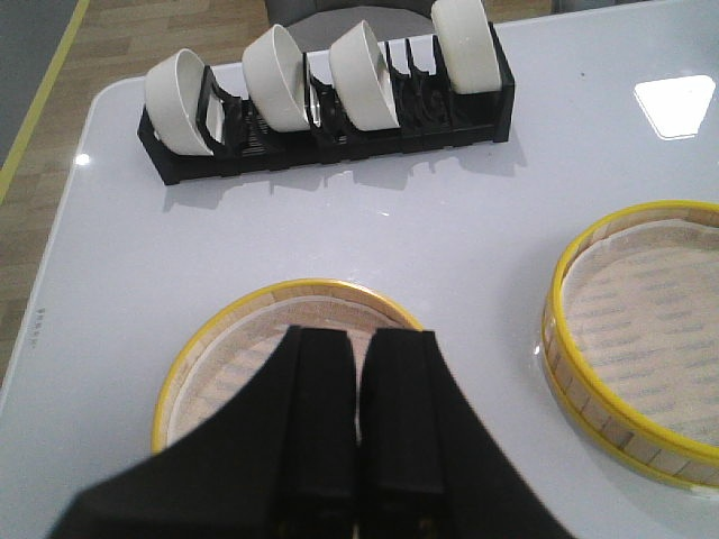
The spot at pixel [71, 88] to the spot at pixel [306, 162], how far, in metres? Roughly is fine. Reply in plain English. Measured point to point, the spot at pixel [71, 88] and the spot at pixel [306, 162] are 1.99 m apart.
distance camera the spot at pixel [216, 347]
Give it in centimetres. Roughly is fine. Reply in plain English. Seen from the camera, the spot at pixel [216, 347] lies at a depth of 47 cm.
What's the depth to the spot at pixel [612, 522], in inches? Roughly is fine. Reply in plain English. The spot at pixel [612, 522] sits 15 in from the camera.
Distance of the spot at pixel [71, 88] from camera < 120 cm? No.
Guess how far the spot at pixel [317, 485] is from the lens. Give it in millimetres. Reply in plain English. From the viewpoint of this photo, the spot at pixel [317, 485] is 71 mm away.
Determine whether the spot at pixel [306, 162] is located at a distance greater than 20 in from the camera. Yes.
